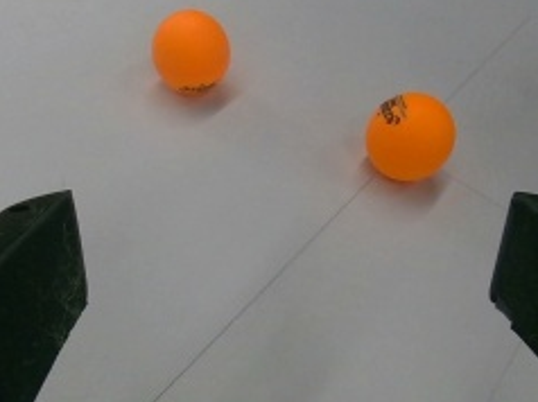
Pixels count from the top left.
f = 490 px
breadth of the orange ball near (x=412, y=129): 3.8 centimeters.
